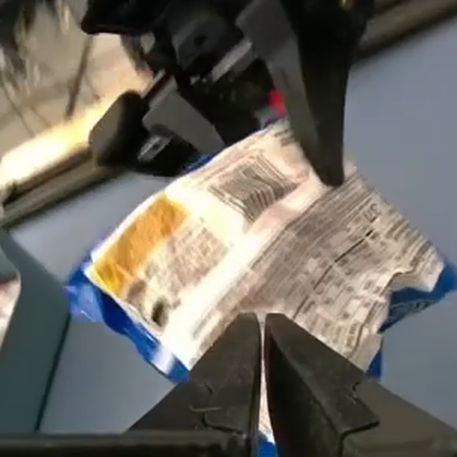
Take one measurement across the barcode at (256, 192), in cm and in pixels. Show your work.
Physical span ≈ 1.9 cm
Opposite edges: (237, 168), (267, 206)
Span in pixels = √((267 - 237)² + (206 - 168)²) = 48 px
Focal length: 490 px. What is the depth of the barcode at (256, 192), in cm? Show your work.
Distance from the camera = focal length × physical span / span in pixels = 490 × 1.9 / 48 = 19.4 cm
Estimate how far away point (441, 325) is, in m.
0.307
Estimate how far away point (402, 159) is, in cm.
38.8
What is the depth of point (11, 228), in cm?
65.9
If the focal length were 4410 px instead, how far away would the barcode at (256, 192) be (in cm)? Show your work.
Distance from the camera = focal length × physical span / span in pixels = 4410 × 1.9 / 48 = 174.6 cm
